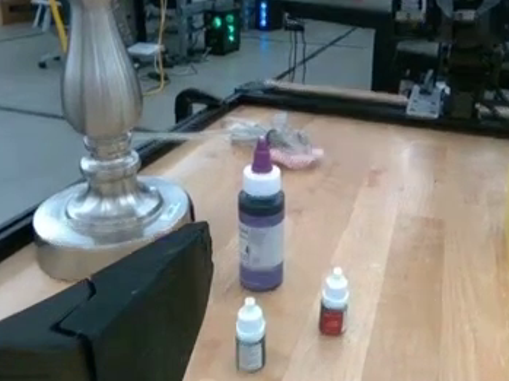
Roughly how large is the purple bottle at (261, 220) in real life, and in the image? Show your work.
True size: about 11.6 cm
Edge pixels: (261, 139), (261, 291)
Apparent size = 291 - 139 = 152 px
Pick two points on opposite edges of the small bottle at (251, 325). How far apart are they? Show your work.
True size: about 4.6 cm
Edge pixels: (250, 371), (253, 298)
Apparent size = sqrt((253 - 250)^2 + (371 - 298)^2) = 73 px
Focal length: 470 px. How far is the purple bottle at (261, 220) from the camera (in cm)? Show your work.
Distance from the camera = focal length * true size / apparent size = 470 * 11.6 / 152 = 35.9 cm
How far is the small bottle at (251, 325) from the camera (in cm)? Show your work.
Distance from the camera = focal length * true size / apparent size = 470 * 4.6 / 73 = 29.6 cm
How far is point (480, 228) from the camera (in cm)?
46.7
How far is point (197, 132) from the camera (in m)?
0.661
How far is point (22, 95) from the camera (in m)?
3.182
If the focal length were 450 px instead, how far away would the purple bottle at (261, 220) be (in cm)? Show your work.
Distance from the camera = focal length * true size / apparent size = 450 * 11.6 / 152 = 34.3 cm
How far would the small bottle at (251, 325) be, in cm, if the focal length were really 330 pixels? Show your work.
Distance from the camera = focal length * true size / apparent size = 330 * 4.6 / 73 = 20.8 cm
